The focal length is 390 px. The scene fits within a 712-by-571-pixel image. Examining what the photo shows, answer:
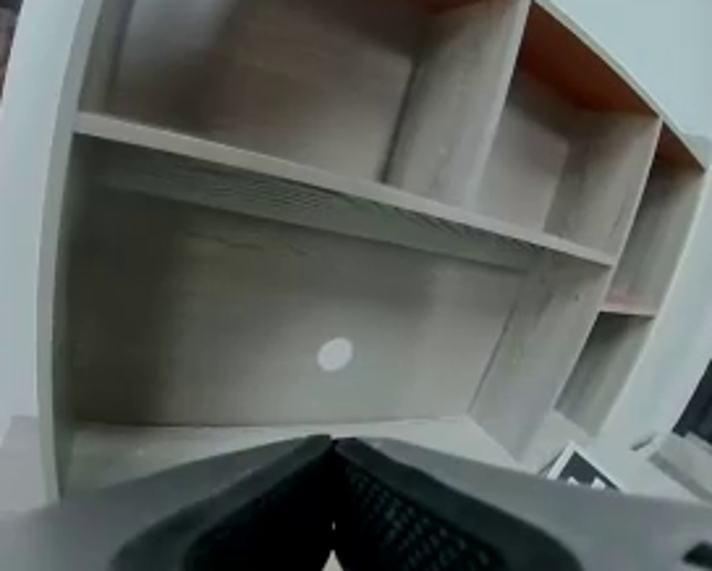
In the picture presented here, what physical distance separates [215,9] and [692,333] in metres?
1.89

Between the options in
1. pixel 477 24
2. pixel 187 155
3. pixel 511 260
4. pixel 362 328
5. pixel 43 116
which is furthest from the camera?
pixel 511 260

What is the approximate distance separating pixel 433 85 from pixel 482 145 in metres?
0.11

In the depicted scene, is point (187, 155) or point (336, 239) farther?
point (336, 239)

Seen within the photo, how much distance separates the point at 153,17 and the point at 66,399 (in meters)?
0.35

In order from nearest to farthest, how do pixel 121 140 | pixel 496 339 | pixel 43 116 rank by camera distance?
1. pixel 121 140
2. pixel 43 116
3. pixel 496 339

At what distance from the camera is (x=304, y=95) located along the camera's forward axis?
366mm

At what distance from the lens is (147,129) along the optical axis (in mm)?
206

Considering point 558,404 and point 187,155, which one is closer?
point 187,155

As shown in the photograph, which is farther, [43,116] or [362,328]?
[362,328]

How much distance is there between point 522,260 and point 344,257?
302 mm

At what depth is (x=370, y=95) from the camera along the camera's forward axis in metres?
0.40

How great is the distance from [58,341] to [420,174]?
0.35m

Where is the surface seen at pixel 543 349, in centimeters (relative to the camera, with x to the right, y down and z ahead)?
(28.6, 10.1, 57.8)

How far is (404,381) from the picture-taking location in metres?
0.59

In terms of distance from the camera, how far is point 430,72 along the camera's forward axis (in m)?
0.39

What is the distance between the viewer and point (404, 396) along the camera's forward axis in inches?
23.79

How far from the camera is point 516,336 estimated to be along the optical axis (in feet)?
2.04

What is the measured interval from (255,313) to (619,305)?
52.5 cm

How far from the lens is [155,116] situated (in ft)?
1.02

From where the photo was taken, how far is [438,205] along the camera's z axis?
321mm

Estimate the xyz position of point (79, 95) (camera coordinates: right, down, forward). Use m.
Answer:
(-0.158, -0.107, 0.180)

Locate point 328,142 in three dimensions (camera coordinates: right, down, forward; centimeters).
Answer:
(-2.8, -15.0, 39.6)
